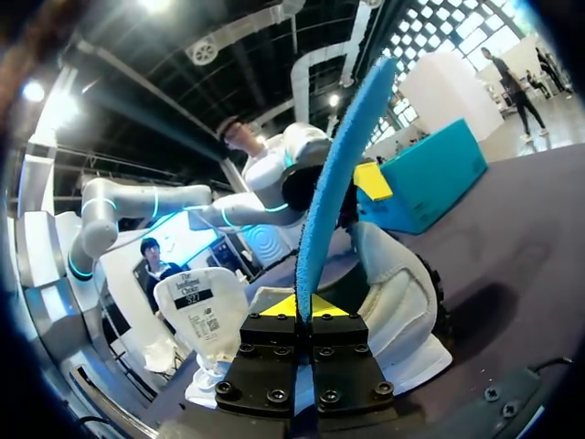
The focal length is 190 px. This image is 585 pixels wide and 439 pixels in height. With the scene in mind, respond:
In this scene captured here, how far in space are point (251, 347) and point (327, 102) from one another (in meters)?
8.154

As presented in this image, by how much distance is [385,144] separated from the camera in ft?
21.588

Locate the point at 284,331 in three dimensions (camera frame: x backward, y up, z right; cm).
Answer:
(-7.4, -4.6, -0.9)

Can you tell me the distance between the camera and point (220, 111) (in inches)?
186.30

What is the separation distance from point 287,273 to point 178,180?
707.9cm

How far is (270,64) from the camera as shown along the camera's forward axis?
3.898 metres

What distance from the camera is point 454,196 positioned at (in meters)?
0.299

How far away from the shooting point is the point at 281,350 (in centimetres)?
6.9

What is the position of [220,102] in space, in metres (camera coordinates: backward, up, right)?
(-4.434, 3.584, -2.486)

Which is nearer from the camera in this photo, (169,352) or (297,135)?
(297,135)

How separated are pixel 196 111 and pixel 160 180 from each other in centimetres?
274.0

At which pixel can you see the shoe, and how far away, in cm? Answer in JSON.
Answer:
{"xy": [393, 293], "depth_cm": 10.5}

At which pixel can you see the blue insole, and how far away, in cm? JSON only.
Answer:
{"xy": [337, 182], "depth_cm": 7.8}

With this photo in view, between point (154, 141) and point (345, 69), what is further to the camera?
point (345, 69)

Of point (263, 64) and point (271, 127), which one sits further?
point (271, 127)

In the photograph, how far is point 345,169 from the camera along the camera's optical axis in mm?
76

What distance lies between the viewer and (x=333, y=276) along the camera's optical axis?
39.5cm

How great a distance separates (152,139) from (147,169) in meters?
1.147

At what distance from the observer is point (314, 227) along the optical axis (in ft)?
0.284
